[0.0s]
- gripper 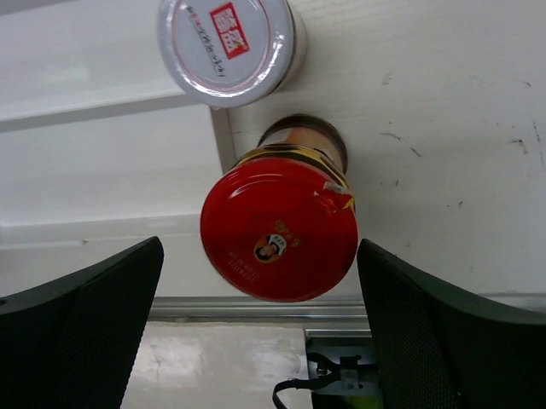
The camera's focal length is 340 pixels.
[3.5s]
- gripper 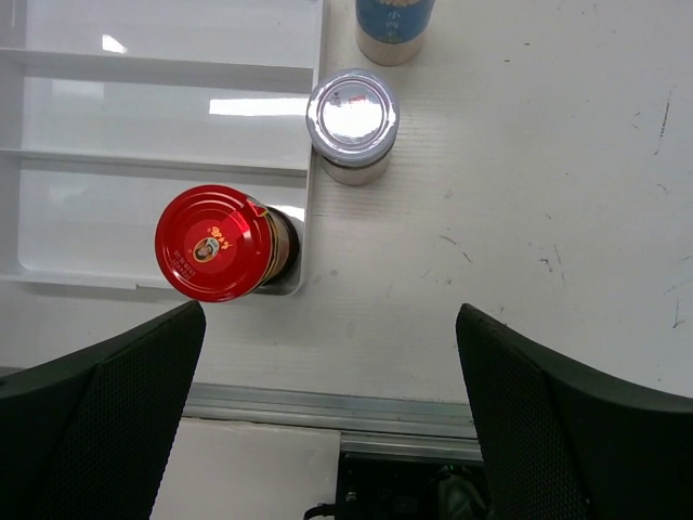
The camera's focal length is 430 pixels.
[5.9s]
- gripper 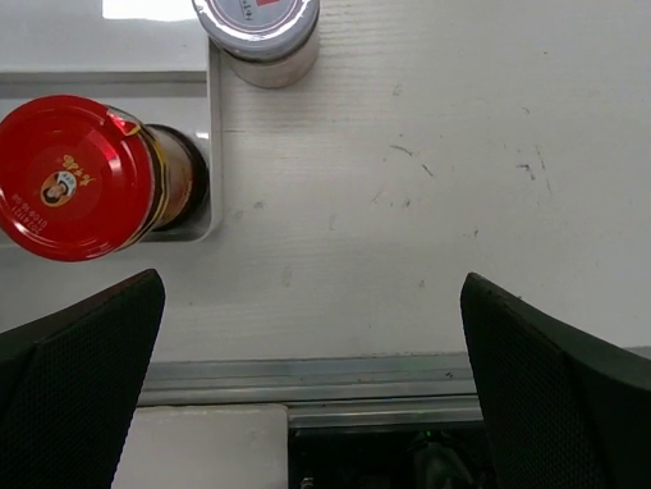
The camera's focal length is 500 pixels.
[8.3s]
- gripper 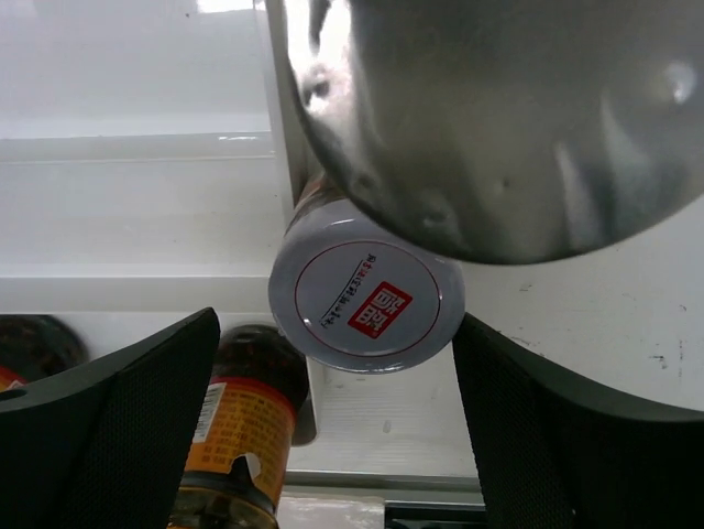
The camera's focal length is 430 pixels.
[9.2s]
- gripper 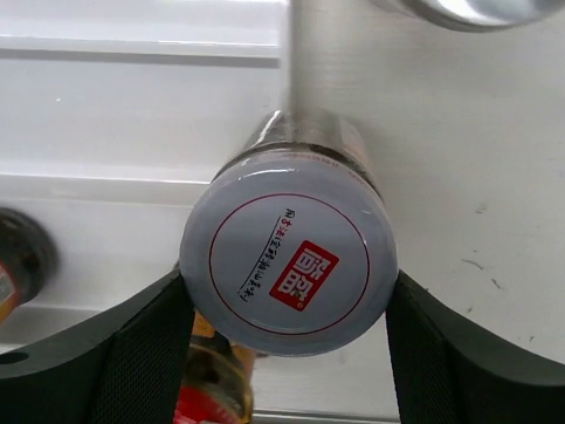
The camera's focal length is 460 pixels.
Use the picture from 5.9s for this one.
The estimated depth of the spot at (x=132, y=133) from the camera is 19.1 cm.
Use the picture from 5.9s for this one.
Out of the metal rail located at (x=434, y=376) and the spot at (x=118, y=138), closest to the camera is the spot at (x=118, y=138).
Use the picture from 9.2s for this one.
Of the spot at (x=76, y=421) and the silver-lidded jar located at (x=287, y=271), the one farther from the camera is the silver-lidded jar located at (x=287, y=271).
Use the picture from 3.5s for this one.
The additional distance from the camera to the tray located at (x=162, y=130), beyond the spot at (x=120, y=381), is 26.9 cm.
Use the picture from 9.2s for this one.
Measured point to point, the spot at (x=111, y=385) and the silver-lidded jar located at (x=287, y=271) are 5.5 cm apart.
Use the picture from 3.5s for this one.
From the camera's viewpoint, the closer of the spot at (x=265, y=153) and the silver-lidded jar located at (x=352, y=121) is the silver-lidded jar located at (x=352, y=121).
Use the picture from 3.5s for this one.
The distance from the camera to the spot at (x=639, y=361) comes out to 36.0 cm.
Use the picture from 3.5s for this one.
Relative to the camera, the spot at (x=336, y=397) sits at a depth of 37.5 cm.
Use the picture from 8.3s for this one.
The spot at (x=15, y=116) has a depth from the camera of 19.6 cm.
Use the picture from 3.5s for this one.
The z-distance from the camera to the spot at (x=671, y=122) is 35.4 cm.
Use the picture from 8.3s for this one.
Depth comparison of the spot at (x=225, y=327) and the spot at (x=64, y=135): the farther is the spot at (x=225, y=327).
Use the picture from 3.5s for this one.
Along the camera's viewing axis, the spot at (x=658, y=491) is 5.6 cm out.
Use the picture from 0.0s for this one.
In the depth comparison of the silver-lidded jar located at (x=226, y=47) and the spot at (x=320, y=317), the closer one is the silver-lidded jar located at (x=226, y=47).
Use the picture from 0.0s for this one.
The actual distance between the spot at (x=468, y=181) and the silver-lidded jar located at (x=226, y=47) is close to 19.8 cm.
